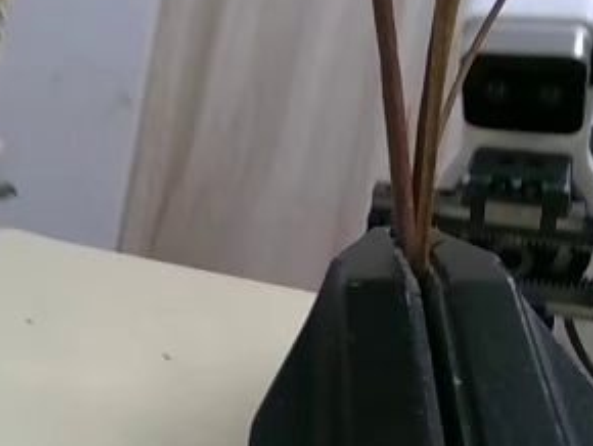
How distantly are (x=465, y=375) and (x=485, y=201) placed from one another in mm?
209

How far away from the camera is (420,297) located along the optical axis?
78mm

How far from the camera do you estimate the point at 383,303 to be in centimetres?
7.5

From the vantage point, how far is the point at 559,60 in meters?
0.250

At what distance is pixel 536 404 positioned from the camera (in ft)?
0.213

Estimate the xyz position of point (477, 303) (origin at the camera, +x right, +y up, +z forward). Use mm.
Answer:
(17, -7, 74)

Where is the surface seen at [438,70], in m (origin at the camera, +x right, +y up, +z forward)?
(0.019, 0.020, 0.106)

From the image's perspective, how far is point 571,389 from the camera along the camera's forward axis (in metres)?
0.068

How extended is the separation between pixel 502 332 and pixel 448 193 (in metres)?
0.209

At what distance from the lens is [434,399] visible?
6.6 cm

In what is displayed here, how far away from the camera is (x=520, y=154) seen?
0.271 m

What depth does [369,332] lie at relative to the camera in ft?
0.235

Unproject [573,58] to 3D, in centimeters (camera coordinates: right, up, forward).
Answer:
(8.7, 5.2, 24.8)

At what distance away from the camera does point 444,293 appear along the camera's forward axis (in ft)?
0.250
